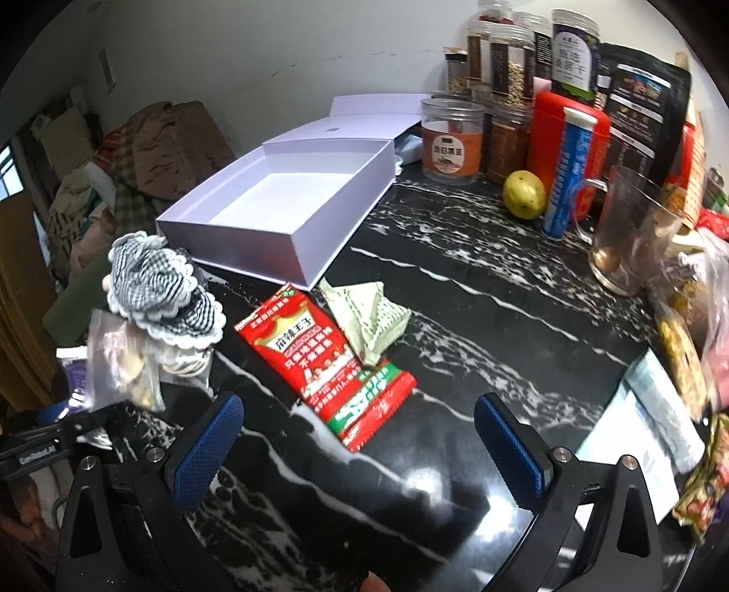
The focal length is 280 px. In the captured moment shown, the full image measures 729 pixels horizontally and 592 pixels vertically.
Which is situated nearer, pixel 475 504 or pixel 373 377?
pixel 475 504

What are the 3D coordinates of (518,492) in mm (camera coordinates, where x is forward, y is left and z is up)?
(64, -50, -57)

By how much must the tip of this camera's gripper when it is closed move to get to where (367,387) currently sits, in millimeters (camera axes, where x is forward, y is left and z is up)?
(34, -3, -9)

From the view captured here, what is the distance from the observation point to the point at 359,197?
10.63 inches

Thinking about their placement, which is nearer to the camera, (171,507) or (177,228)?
(171,507)

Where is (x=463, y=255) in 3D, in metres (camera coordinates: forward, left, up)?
(0.243, -0.095, 0.051)

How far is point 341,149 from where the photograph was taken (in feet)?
1.126

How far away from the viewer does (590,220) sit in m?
0.271

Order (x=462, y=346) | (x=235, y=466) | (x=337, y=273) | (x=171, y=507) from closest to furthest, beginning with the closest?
(x=171, y=507) → (x=235, y=466) → (x=462, y=346) → (x=337, y=273)

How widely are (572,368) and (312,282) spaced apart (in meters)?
0.220

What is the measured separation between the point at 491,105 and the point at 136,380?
1.591ft

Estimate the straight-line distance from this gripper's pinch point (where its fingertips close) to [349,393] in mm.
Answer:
35

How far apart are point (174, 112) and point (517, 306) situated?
3.357 ft

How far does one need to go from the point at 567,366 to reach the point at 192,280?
0.276 meters

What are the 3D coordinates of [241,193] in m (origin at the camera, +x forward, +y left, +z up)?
(0.376, 0.181, 0.180)

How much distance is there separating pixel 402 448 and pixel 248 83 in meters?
0.938

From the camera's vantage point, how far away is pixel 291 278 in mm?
232

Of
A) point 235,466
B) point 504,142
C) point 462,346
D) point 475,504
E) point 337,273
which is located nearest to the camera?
point 475,504

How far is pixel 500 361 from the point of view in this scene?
6.79 inches

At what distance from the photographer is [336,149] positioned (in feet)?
1.132

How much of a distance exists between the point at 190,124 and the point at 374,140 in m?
0.740

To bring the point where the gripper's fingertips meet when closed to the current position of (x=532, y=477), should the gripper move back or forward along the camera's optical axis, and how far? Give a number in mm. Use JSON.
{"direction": "back", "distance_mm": 71}

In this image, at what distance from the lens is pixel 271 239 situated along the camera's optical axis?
0.201 meters

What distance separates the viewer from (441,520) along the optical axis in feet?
0.378

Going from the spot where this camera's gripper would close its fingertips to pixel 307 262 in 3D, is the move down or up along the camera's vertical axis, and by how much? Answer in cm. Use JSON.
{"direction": "up", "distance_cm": 7.5}

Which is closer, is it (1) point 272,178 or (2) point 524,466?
(2) point 524,466

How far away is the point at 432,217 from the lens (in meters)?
0.287
